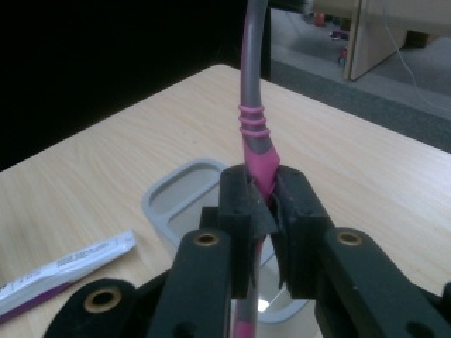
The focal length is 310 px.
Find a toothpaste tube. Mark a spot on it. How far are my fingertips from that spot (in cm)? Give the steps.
Where the fingertips would meet: at (254, 192), depth ≈ 11.2 cm
Toothpaste tube: at (38, 276), depth ≈ 30.5 cm
Forward = object depth - fingertip depth = 30.5 - 11.2 = 19.3 cm
Right of the fingertips ≈ -20.1 cm
Down from the fingertips ≈ 9.9 cm
Distance = √(forward² + right² + down²) = √(19.3² + (-20.1)² + 9.9²) = 29.6 cm
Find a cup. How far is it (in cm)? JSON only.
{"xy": [175, 197], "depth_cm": 25.9}
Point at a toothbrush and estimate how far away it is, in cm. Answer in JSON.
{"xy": [257, 149], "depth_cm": 9.6}
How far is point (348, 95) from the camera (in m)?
1.623
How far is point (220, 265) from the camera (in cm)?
6.4
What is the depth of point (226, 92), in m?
0.569
